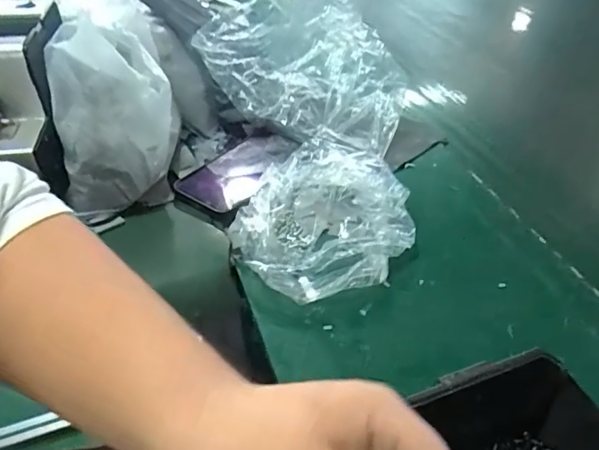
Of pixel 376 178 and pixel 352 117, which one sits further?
pixel 352 117

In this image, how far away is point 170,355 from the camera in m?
0.26

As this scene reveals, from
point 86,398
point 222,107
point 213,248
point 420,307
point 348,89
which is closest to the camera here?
point 86,398

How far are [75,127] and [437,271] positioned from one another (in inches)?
13.59

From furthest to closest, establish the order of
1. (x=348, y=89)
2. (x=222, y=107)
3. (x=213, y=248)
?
1. (x=348, y=89)
2. (x=222, y=107)
3. (x=213, y=248)

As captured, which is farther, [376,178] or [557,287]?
[376,178]

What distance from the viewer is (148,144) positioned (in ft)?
1.64

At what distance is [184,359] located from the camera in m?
0.26

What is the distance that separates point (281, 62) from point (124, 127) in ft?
0.80

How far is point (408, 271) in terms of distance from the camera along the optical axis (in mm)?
447

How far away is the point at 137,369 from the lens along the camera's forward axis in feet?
0.82

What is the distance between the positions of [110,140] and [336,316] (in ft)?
0.84

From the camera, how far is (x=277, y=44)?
25.22 inches

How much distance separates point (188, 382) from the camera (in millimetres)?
238

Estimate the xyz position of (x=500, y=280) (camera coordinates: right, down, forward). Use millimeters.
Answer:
(178, 49, 441)

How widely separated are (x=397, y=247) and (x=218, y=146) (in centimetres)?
26.6

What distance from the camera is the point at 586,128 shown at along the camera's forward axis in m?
1.44

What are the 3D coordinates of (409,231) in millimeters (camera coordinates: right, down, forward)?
(103, 6, 474)

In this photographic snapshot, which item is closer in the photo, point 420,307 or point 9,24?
point 420,307

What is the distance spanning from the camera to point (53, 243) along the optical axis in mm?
312

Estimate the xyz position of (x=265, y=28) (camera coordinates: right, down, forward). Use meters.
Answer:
(-0.040, -0.238, 0.623)

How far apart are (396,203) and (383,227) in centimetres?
4.0

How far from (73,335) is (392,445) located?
18.0 centimetres
